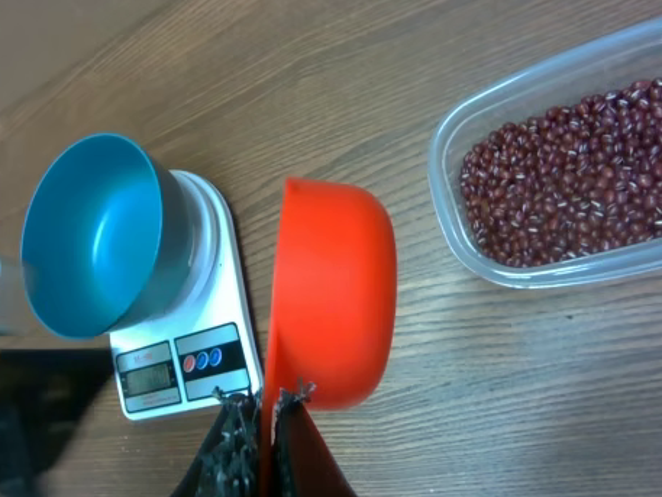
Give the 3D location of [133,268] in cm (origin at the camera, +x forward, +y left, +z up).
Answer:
(41.2, 18.0, -1.9)

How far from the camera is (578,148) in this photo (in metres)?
0.287

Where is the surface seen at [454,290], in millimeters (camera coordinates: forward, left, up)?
(341, -85, -29)

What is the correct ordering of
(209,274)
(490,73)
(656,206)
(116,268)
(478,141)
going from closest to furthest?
1. (656,206)
2. (478,141)
3. (490,73)
4. (209,274)
5. (116,268)

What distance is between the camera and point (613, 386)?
0.979 feet

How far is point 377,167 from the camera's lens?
14.92 inches

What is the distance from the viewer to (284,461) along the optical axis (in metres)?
0.067

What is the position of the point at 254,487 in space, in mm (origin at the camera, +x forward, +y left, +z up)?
(60, 10, -31)

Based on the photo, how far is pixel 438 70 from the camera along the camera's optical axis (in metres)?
0.374

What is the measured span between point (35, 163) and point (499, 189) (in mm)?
551

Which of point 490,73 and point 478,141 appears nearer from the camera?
point 478,141

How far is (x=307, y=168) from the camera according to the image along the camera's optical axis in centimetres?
40.3

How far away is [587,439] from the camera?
29.8 centimetres

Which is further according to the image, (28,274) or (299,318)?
(28,274)

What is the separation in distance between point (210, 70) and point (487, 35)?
260mm

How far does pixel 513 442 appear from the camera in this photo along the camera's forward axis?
0.312 meters

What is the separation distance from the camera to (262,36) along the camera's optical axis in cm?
44.7

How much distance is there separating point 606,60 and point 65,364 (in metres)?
0.349

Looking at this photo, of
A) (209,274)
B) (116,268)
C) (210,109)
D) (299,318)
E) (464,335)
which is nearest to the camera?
(299,318)

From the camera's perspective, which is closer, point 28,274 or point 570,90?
point 570,90

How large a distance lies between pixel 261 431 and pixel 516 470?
0.287 metres

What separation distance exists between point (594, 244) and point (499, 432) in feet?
0.437

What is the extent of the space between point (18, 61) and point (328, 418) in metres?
0.555
